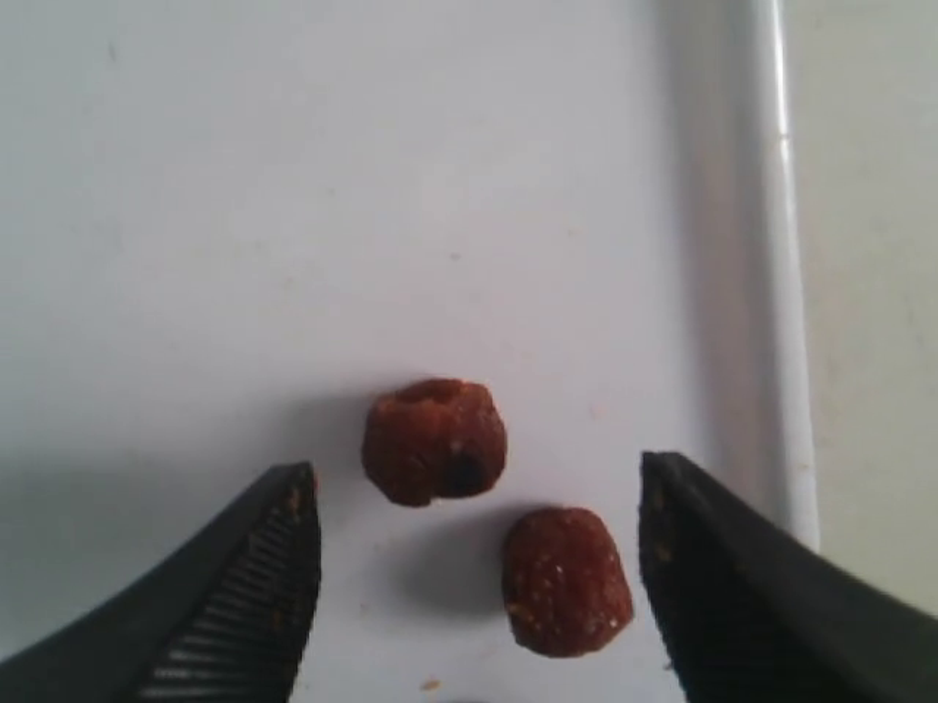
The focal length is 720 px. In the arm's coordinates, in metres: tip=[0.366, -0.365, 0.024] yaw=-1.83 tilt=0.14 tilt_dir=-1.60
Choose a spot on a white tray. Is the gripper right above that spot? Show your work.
White tray: pixel (282, 211)
Where the gripper would land: (467, 476)
Error right in the image: about -0.032 m
Error up in the image: about 0.043 m
Image right, in the arm's axes = (cos(yaw), sin(yaw)) = (cos(-1.83), sin(-1.83)) = (-0.256, -0.967)
Image up, in the arm's axes = (-sin(yaw), cos(yaw)) = (0.967, -0.256)
Move = error right * image right + error up * image up = -0.032 * (-0.256, -0.967) + 0.043 * (0.967, -0.256) = (0.050, 0.020) m
Goal = tip + move = (0.366, -0.365) + (0.050, 0.020) = (0.416, -0.345) m
Length of the move = sqrt(0.050^2 + 0.020^2) = 0.054 m
Lined up (within 0.02 m)? 0.054 >= 0.02, so no
